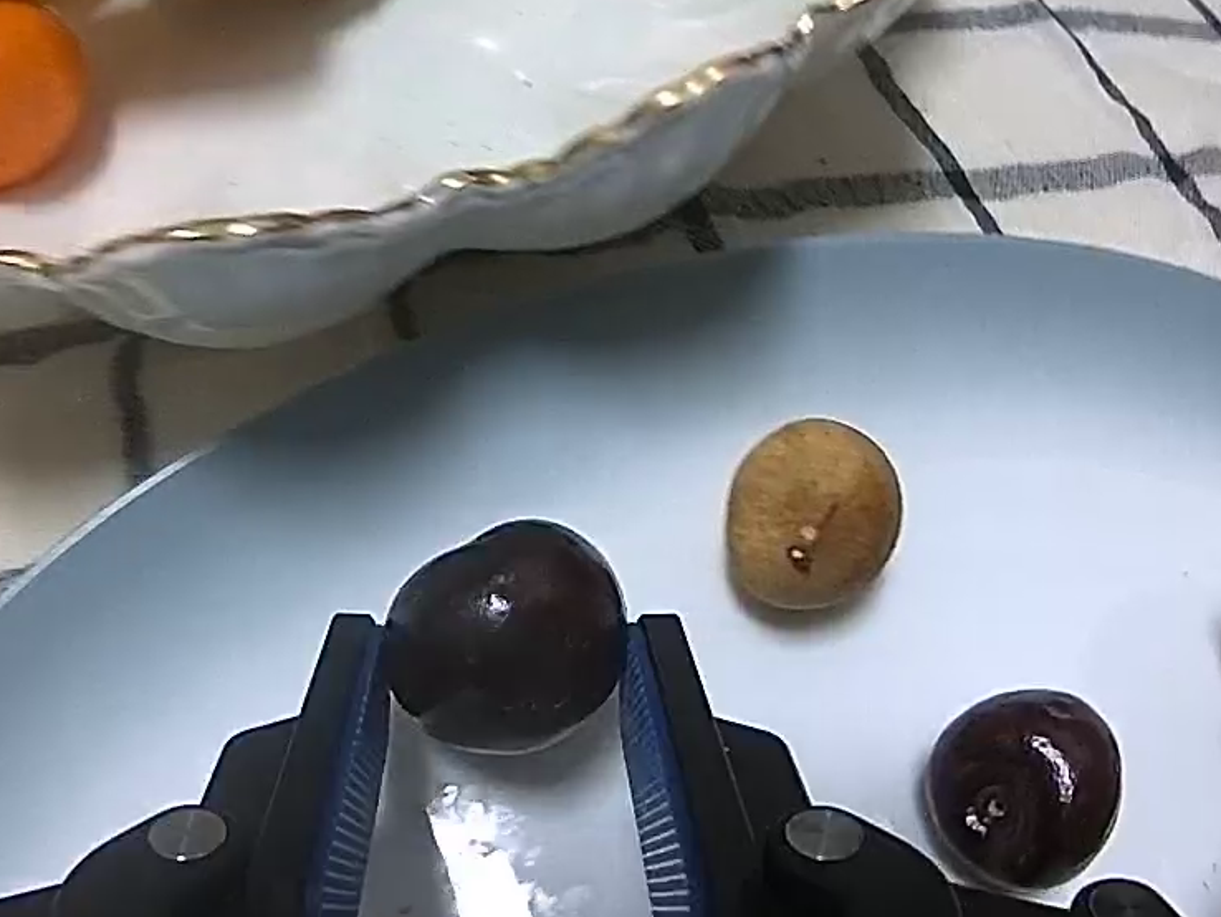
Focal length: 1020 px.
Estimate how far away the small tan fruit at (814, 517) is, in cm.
14.3
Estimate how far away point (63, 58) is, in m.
0.182
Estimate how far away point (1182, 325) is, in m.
0.155
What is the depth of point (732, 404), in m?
0.160
